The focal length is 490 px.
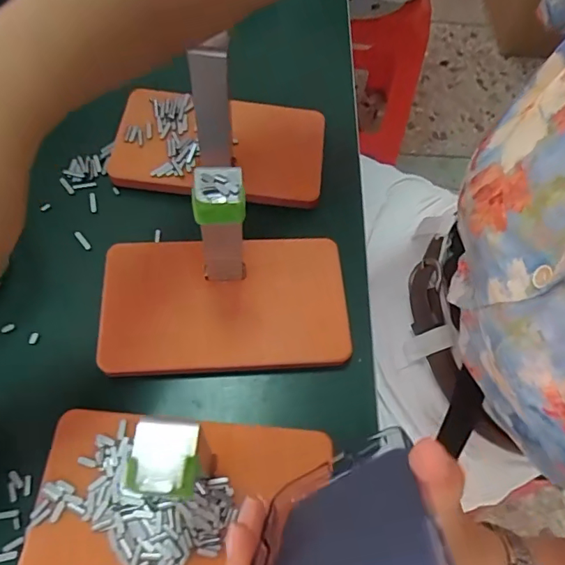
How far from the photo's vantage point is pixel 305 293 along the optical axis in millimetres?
364

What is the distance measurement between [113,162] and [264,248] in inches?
5.70

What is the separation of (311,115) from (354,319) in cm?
19.0

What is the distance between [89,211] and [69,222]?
1.8 centimetres

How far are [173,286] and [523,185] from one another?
236mm

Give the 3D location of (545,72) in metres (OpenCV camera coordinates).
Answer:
(0.132, -0.105, 0.246)

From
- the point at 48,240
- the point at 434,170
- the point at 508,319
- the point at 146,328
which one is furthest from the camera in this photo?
the point at 434,170

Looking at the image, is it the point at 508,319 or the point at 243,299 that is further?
the point at 243,299

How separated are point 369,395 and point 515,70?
4.955ft

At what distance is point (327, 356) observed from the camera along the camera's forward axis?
0.344 metres

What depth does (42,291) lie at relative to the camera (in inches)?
14.29

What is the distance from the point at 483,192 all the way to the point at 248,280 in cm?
17.2

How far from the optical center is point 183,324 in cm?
34.9

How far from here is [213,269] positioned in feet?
1.200

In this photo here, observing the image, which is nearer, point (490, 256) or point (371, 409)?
point (490, 256)

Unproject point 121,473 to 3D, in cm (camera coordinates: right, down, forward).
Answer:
(-9.8, 11.6, 29.9)

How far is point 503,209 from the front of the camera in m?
0.259

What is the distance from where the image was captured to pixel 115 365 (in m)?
0.328

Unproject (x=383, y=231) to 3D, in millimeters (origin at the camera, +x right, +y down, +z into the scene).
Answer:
(122, -62, 598)

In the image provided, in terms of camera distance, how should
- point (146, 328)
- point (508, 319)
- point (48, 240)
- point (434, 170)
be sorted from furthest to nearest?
1. point (434, 170)
2. point (48, 240)
3. point (146, 328)
4. point (508, 319)

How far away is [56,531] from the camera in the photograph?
0.283m

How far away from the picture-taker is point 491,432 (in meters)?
0.405

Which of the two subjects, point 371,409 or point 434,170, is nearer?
point 371,409
